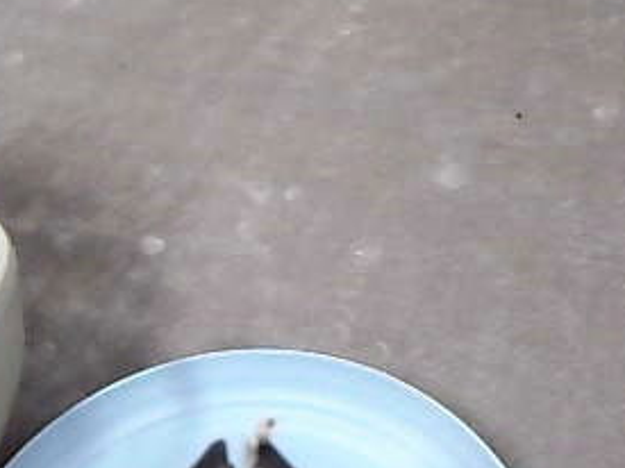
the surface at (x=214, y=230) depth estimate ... 0.482m
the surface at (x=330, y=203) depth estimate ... 0.491m
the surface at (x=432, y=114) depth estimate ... 0.532m
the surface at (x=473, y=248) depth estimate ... 0.461m
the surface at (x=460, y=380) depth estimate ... 0.410m
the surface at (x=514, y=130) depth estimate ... 0.517m
